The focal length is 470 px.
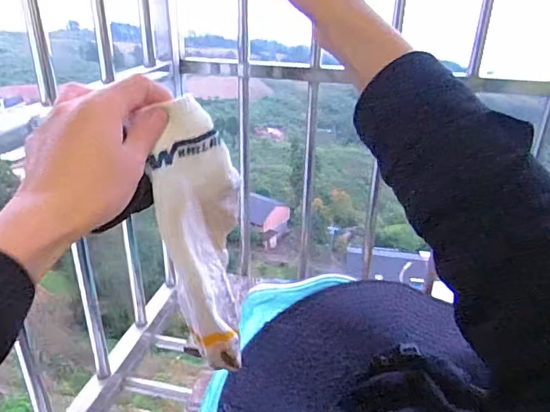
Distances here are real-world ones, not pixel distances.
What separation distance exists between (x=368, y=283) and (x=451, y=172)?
408 mm

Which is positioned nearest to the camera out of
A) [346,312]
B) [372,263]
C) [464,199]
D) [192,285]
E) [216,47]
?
[464,199]

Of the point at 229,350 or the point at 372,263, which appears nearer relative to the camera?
the point at 229,350

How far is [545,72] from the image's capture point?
2.144ft

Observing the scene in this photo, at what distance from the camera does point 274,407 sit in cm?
57.4

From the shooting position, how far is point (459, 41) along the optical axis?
0.691 meters

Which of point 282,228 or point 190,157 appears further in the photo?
point 282,228

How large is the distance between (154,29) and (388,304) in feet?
1.735

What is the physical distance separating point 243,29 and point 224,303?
0.499 metres

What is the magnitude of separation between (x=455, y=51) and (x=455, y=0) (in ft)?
0.234

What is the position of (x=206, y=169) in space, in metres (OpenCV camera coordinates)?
(-0.051, -0.028, 0.352)

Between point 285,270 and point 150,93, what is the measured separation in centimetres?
63.1

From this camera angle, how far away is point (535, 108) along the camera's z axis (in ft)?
2.230

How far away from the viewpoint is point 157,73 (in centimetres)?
70.5

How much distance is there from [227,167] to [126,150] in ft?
0.286

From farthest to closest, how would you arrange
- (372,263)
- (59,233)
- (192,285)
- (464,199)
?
(372,263), (192,285), (464,199), (59,233)

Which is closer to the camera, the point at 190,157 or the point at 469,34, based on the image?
the point at 190,157

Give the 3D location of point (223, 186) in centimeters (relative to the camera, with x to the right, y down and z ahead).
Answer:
(-3.9, -1.5, 36.0)

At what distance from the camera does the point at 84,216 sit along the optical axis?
272mm

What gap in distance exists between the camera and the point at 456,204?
0.982 ft

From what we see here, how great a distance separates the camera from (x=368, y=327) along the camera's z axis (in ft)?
2.094

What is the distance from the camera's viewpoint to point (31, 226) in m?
0.250

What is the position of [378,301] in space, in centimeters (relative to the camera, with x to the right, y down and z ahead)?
(14.4, 13.3, 65.9)
